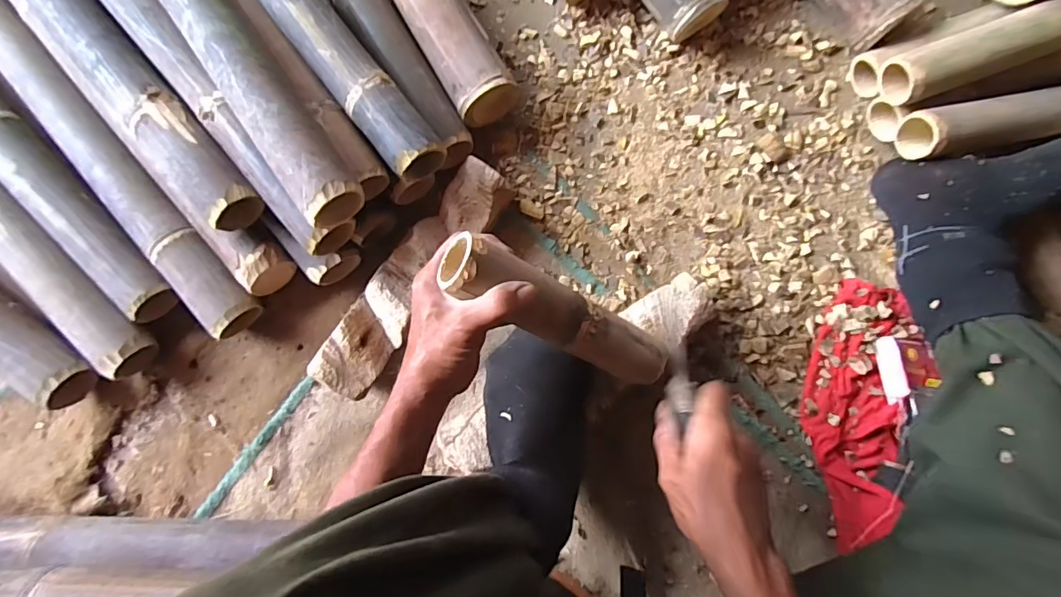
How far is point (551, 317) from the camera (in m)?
0.430
